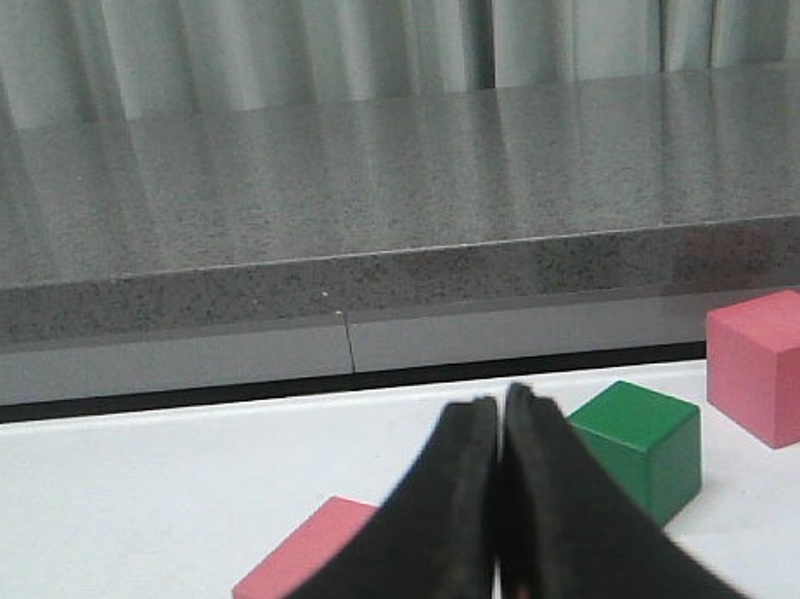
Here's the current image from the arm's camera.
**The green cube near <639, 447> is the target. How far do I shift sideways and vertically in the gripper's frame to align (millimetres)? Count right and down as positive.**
+68, +144

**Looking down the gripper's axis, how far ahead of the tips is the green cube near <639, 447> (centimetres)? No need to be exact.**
24

